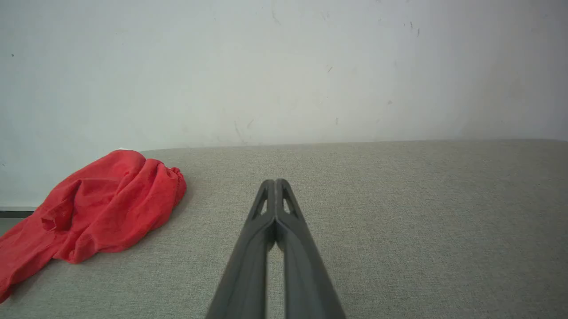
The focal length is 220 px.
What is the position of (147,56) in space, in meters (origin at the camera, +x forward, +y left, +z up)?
(0.483, 0.303, 0.222)

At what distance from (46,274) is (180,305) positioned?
179 mm

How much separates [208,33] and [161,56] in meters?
0.12

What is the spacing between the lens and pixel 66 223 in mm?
248

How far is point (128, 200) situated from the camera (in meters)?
0.26

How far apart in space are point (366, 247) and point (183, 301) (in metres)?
0.19

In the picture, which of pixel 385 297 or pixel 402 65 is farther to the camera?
pixel 402 65

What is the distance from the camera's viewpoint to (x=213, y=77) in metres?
0.51

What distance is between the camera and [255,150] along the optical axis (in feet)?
1.43

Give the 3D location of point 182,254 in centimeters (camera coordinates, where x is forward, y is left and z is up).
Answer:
(24.1, 11.0, -11.1)

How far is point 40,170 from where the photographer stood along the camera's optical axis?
677 millimetres

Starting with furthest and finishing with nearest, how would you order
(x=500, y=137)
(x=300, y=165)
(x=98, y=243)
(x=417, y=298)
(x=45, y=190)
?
(x=45, y=190) > (x=500, y=137) > (x=300, y=165) > (x=98, y=243) > (x=417, y=298)

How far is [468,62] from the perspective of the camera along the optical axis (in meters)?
0.47

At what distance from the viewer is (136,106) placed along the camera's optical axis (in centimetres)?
55.3

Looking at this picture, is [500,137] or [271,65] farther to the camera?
[500,137]

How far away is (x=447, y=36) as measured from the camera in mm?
445

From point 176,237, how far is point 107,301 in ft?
0.28
